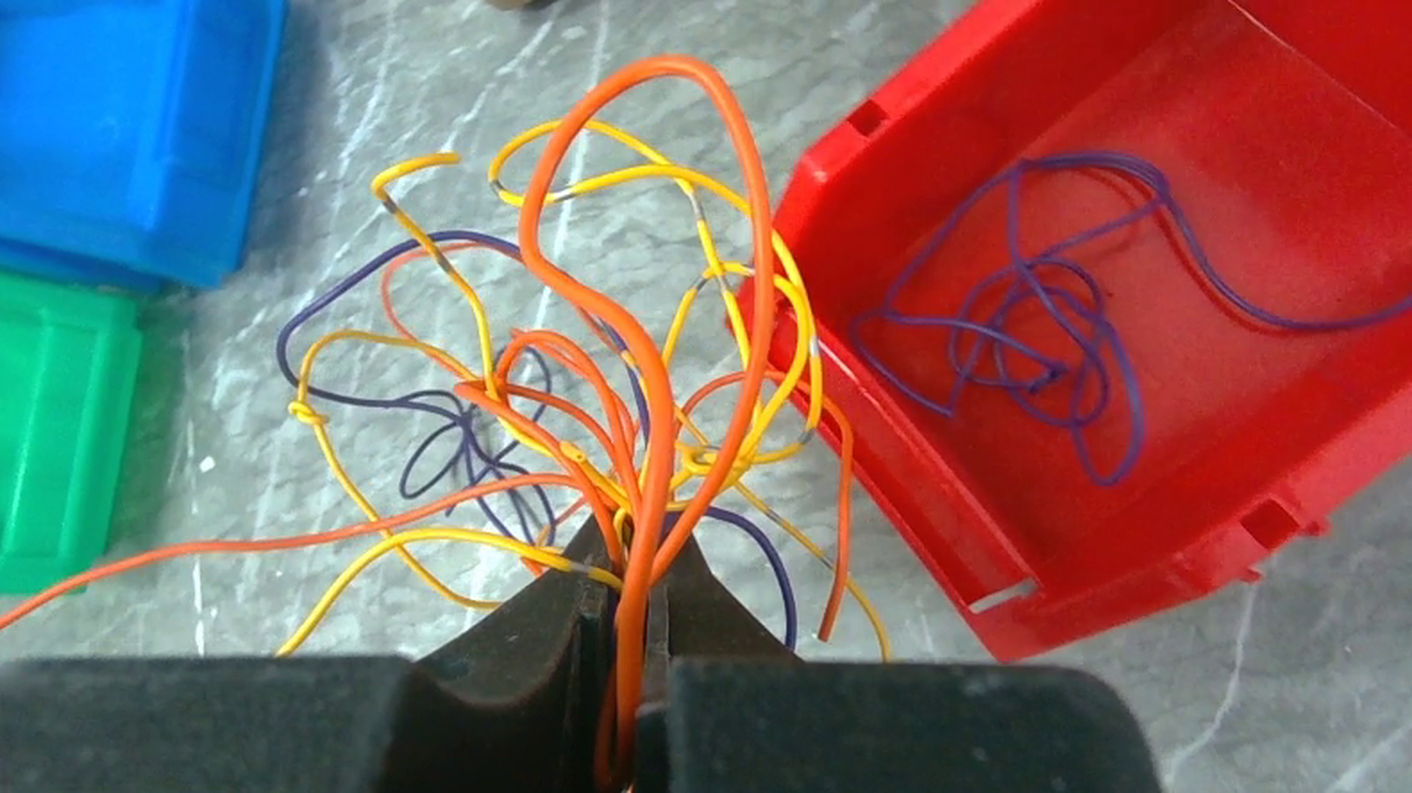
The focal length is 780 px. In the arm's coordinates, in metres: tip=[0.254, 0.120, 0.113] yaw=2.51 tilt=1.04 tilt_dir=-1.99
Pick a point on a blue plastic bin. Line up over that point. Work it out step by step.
Blue plastic bin: at (83, 106)
Going straight down, the gripper lands at: (763, 524)
Error right in the picture ≈ -0.327 m
Error up in the picture ≈ 0.200 m
Picture right, in the arm's axes = (cos(yaw), sin(yaw)) = (cos(2.51), sin(2.51)) = (-0.807, 0.590)
Picture up, in the arm's axes = (-sin(yaw), cos(yaw)) = (-0.590, -0.807)
Move = error right * picture right + error up * picture up = -0.327 * (-0.807, 0.590) + 0.200 * (-0.590, -0.807) = (0.146, -0.354) m
Goal = tip + move = (0.254, 0.120) + (0.146, -0.354) = (0.400, -0.234) m
Distance to move = sqrt(0.146^2 + (-0.354)^2) = 0.383 m
Already lined up (within 0.02 m)? 0.383 >= 0.02, so no
